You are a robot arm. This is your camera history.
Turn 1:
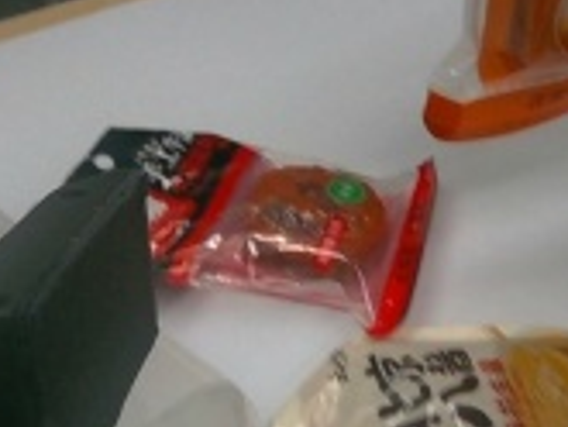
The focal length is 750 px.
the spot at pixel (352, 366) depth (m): 0.251
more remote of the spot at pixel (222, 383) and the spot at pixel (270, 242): spot at pixel (270, 242)
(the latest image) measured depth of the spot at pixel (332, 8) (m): 0.534
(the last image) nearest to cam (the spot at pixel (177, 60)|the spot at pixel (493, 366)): spot at pixel (493, 366)
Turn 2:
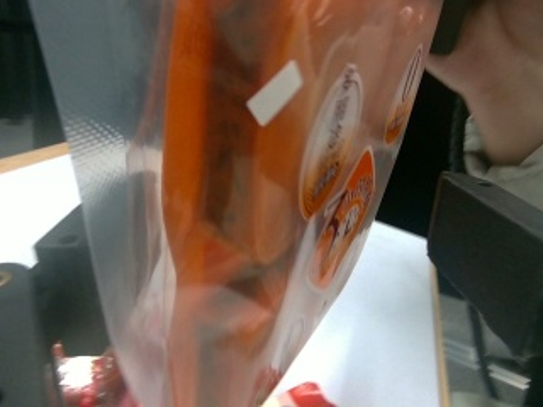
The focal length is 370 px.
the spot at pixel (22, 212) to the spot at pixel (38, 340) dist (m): 0.388
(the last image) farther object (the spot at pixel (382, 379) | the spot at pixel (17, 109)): spot at pixel (17, 109)
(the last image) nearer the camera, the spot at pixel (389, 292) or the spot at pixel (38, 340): spot at pixel (38, 340)
